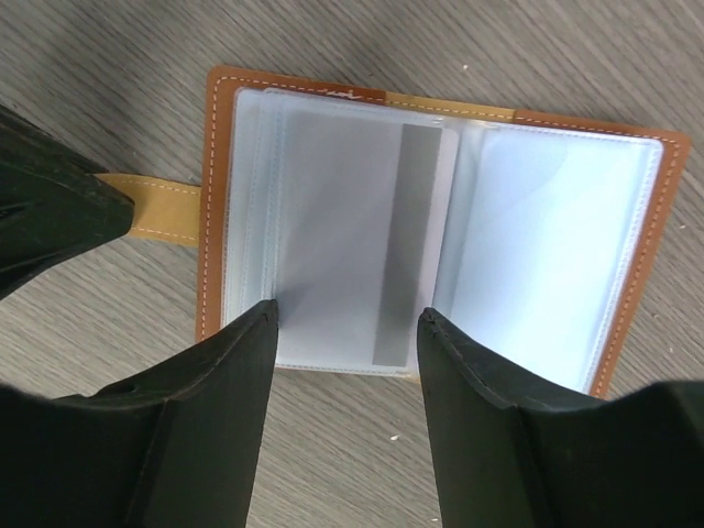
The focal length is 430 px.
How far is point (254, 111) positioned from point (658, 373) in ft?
0.632

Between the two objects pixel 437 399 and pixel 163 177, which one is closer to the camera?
pixel 437 399

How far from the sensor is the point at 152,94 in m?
0.139

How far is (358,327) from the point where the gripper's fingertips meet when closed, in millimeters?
11

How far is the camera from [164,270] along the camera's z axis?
155 millimetres

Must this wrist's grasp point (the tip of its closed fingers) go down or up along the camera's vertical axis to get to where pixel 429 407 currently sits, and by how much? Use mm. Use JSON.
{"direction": "down", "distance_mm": 22}

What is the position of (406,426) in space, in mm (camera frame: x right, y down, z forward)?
(22, 68, 179)

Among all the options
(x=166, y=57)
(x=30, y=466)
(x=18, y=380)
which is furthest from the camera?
(x=18, y=380)

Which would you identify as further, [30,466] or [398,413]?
[398,413]

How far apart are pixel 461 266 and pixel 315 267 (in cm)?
5.2

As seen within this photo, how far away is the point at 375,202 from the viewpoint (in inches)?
5.74

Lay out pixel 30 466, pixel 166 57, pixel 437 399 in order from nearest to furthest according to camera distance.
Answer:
pixel 30 466 → pixel 437 399 → pixel 166 57

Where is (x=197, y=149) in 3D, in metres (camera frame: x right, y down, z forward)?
(-0.053, -0.039, 0.145)

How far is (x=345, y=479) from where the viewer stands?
0.605 ft

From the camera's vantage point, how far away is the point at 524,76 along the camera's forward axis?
14.6cm

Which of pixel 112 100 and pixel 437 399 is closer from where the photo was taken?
pixel 437 399

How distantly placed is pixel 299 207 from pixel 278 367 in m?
0.064

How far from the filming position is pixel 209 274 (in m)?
0.156

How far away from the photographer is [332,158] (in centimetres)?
14.2

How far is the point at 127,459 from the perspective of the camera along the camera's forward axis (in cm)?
5.5

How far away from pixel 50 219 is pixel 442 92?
12.4cm

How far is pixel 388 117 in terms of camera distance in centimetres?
14.0

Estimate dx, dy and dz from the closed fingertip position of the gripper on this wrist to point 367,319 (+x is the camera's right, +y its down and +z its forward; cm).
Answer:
(0.8, 0.2, 0.8)

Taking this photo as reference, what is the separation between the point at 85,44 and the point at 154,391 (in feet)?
0.393

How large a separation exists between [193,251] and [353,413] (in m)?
0.090

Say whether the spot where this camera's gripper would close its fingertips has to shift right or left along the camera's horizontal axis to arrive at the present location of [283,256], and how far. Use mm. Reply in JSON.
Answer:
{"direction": "left", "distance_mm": 22}

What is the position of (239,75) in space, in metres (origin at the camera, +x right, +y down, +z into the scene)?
(-0.037, -0.061, 0.139)
